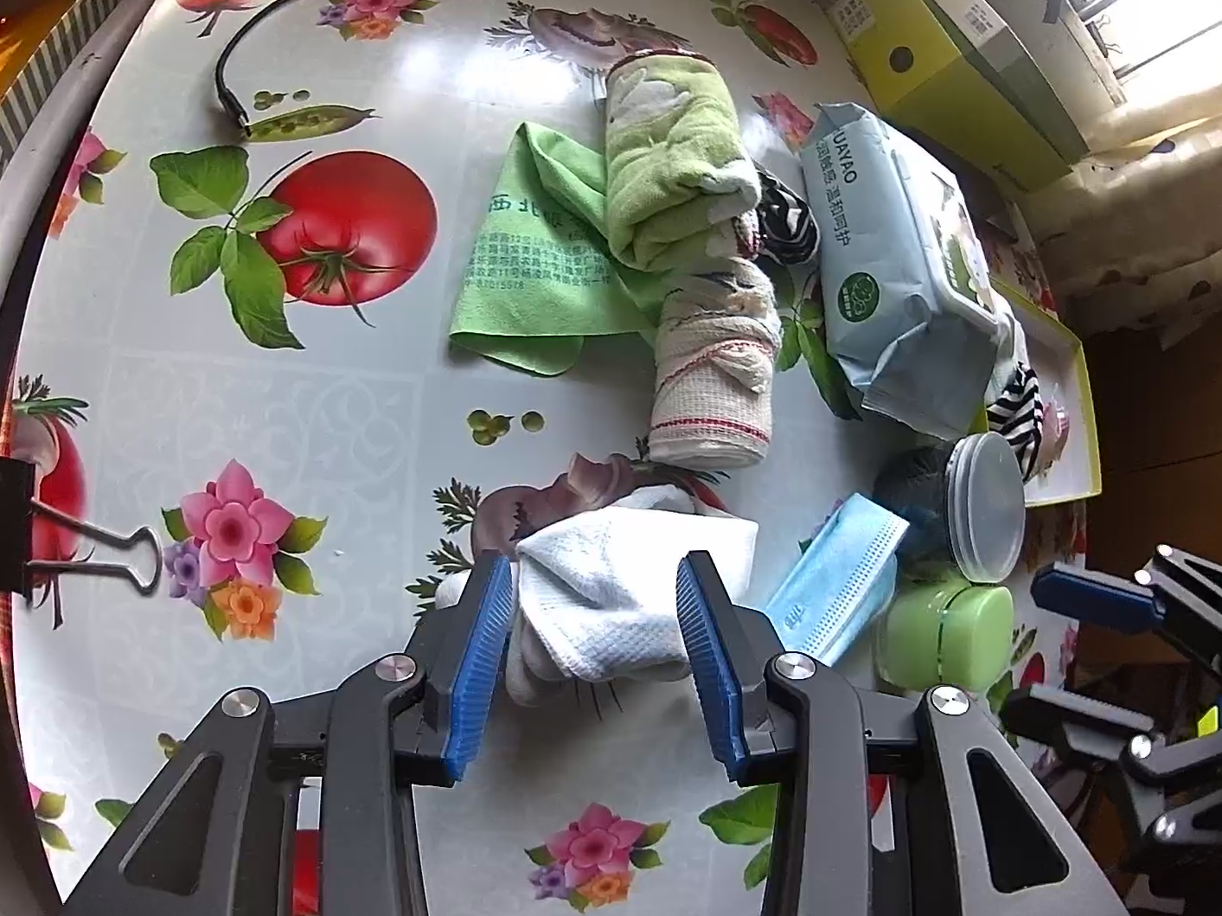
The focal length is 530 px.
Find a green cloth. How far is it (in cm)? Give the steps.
Position in the image: (541, 285)
Edge pixels: (480, 230), (663, 292)
Size in the image = √((663 - 480)² + (292 - 230)²) = 193 px
Actual size ≈ 7.2 cm
Depth = focal length × actual size / size in the image = 530 × 7.2 / 193 = 19.8 cm
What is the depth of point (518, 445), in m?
0.181
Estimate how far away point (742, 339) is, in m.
0.172
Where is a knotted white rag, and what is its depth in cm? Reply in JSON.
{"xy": [594, 578], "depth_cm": 13.8}
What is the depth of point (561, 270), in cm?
18.9
